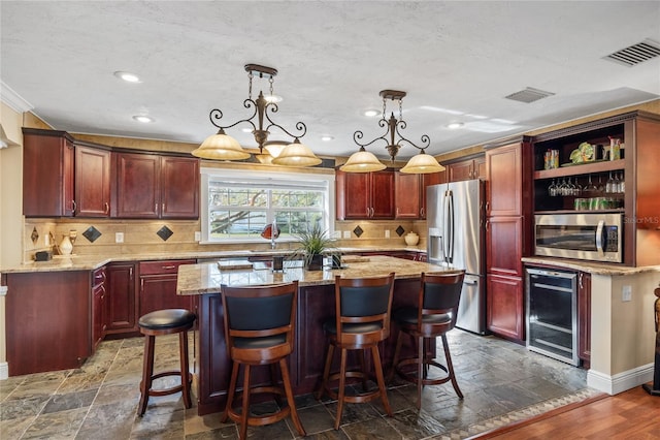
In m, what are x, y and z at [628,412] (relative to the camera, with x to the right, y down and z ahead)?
(2.15, 1.39, 2.66)

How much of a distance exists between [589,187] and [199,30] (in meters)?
3.99

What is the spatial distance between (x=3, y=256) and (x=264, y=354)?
9.69ft

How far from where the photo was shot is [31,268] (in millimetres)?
3324

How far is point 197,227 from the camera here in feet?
17.2

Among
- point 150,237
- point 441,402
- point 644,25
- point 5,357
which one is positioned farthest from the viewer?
point 150,237

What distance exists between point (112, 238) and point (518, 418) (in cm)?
485

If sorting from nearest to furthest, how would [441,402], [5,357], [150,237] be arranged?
[441,402], [5,357], [150,237]

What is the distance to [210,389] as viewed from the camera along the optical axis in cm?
259

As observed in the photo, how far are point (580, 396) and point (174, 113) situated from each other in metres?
4.44

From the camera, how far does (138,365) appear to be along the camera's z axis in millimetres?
3525

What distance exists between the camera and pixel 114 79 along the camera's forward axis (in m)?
2.94

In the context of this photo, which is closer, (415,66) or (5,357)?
(415,66)

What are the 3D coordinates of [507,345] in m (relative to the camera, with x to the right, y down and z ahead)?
(1.95, 1.38, 4.06)

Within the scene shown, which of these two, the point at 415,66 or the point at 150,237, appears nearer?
the point at 415,66

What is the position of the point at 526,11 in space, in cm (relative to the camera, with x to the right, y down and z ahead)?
(107, -113, 201)

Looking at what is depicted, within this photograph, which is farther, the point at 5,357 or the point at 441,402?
the point at 5,357

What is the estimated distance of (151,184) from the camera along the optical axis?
4.77 metres

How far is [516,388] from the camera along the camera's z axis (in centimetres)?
300

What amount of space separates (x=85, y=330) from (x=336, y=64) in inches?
131

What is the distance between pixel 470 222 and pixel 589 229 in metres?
1.26

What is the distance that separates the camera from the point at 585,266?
10.8ft

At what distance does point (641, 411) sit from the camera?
8.78ft
